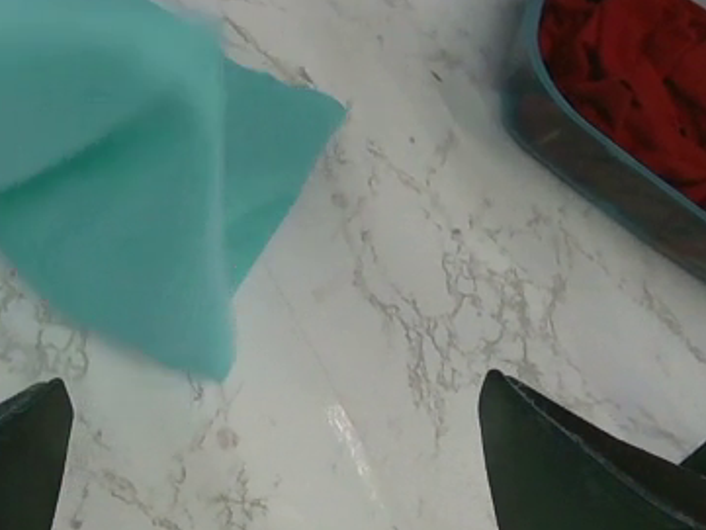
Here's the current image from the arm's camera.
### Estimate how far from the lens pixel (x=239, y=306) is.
~46.4 centimetres.

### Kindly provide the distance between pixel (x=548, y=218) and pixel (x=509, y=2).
~23.7 centimetres.

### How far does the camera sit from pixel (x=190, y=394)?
~42.3 centimetres.

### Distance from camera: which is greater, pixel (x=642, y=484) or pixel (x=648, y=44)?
Pixel (x=648, y=44).

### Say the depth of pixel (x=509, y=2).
~75.1 centimetres.

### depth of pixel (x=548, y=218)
~64.0 centimetres.

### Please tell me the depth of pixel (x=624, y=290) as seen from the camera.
~64.8 centimetres.

